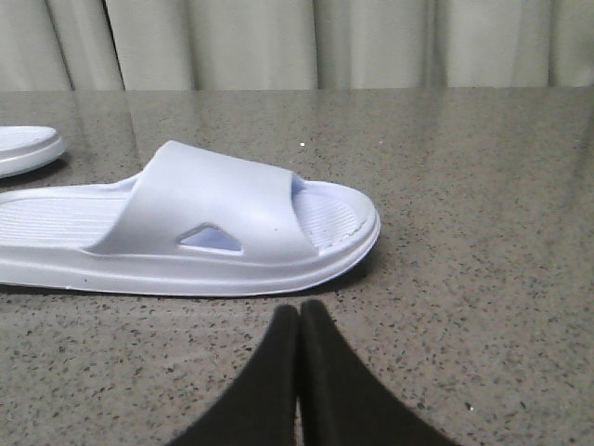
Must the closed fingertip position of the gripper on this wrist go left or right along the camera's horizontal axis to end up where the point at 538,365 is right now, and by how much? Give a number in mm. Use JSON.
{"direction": "right", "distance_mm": 97}

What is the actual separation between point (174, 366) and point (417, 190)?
0.702 feet

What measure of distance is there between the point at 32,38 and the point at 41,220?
45.4 cm

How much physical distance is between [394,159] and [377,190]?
63 millimetres

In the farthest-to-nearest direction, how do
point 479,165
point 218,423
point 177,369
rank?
1. point 479,165
2. point 177,369
3. point 218,423

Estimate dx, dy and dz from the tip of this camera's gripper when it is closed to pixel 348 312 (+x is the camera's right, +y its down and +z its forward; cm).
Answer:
(2.3, 1.6, 10.3)

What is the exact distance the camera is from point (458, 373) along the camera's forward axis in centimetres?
18.6

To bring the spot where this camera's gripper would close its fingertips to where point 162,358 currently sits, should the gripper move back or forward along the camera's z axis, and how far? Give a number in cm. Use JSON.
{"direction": "forward", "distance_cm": 8.2}

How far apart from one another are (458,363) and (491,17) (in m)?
0.50

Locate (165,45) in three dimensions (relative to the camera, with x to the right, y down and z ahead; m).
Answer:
(-0.173, -0.216, 0.588)

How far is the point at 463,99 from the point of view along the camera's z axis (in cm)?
54.0

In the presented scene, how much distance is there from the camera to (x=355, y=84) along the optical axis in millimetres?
602

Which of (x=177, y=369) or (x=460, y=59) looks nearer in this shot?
(x=177, y=369)

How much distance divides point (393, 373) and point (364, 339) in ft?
0.07

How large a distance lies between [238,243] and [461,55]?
0.48 metres

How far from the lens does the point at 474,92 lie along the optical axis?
1.849 feet

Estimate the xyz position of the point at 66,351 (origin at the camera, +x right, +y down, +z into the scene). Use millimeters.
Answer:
(-104, 62, 205)

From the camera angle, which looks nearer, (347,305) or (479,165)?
(347,305)

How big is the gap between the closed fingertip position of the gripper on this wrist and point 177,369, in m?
0.10

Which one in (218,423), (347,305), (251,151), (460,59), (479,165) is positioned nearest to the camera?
(218,423)

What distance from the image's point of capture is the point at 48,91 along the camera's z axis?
62.7cm

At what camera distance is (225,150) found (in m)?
0.42

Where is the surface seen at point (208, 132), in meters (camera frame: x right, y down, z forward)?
(-0.094, -0.082, 0.464)

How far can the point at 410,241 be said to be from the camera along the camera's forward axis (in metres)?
0.27

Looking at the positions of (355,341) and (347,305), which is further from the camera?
(347,305)

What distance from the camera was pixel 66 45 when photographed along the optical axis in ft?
1.99

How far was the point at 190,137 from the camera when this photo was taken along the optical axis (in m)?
0.45
